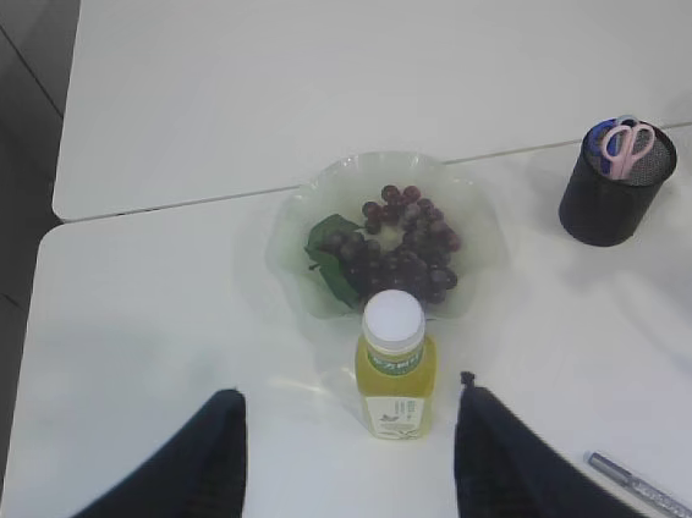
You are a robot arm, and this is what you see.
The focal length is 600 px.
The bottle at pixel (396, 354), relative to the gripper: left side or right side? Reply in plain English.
In this image, the bottle at pixel (396, 354) sits on the gripper's right.

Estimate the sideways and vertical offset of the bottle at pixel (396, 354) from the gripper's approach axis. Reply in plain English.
The alignment correction needed for the bottle at pixel (396, 354) in the end effector's frame is 3.3 cm to the right and 11.9 cm down.

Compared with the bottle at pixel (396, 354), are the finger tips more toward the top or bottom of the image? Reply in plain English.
The finger tips are closer to the bottom edge than the bottle at pixel (396, 354).

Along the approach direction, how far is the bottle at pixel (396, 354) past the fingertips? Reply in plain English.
The forward offset of the bottle at pixel (396, 354) from the gripper's fingertips along the approach axis is 24.9 cm.

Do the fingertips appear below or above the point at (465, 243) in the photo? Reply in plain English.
The fingertips appear below the point at (465, 243) in the photo.

